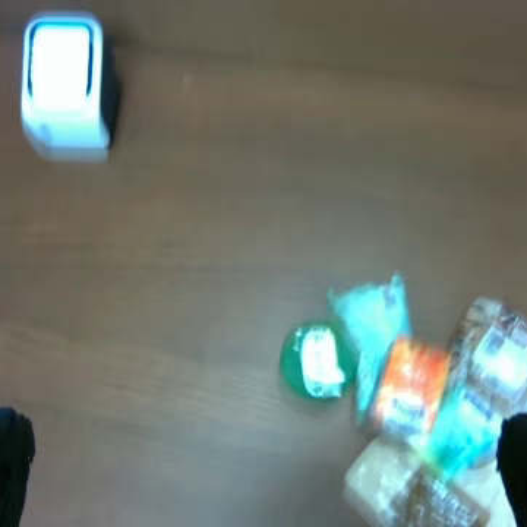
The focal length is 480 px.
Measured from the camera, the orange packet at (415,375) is 40.8 cm away.
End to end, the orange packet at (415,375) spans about 8.0 cm.
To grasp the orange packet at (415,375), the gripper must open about 5.1 cm.
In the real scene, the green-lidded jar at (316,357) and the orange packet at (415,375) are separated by 8.6 cm, point to point.
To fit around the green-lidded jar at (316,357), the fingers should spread 6.4 cm.
